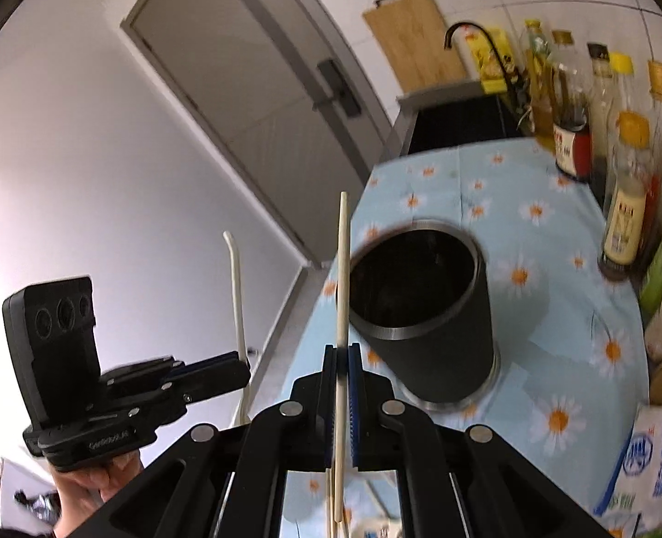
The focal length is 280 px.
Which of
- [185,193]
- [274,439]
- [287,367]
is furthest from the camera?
[287,367]

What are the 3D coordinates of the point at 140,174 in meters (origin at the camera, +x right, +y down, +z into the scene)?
(-0.932, -0.477, 1.106)

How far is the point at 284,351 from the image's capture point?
5.519 ft

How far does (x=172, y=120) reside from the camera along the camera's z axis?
122.2cm

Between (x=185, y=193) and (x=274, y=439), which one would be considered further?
(x=185, y=193)

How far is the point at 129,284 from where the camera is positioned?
1060 millimetres

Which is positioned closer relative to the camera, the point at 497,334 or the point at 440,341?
the point at 440,341

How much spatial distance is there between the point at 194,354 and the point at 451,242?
4.762 feet

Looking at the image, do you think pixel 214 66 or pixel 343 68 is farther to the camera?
pixel 214 66

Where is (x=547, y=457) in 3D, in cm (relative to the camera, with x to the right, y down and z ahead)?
(19.6, 16.8, 15.6)

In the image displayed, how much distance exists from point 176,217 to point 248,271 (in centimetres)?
55.1

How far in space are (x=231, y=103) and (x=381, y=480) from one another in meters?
1.511

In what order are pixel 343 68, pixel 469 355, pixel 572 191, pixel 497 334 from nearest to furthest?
pixel 469 355, pixel 497 334, pixel 572 191, pixel 343 68

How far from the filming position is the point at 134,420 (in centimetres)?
9.7

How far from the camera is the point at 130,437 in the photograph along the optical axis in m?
0.089

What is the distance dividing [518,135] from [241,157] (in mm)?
1362

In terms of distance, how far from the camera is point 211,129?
4.361 feet

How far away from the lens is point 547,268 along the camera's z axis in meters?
0.280

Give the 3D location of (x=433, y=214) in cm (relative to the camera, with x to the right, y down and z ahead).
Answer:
(17.5, -9.4, 45.8)

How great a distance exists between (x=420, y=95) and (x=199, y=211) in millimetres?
1204

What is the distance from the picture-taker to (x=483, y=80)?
703 millimetres

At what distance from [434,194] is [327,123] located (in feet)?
2.820

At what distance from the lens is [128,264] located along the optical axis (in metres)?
1.062
